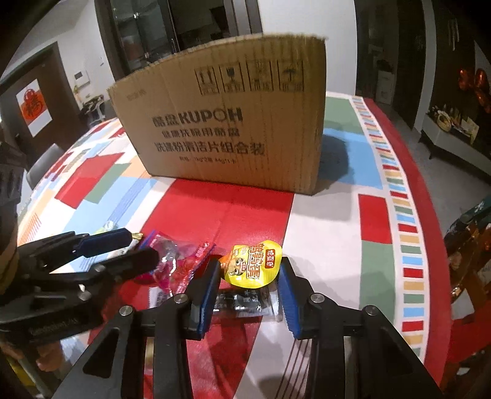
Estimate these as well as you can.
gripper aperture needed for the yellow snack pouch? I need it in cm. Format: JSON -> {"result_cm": 3.6}
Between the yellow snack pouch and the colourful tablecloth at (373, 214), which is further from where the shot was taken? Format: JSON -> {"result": "colourful tablecloth"}
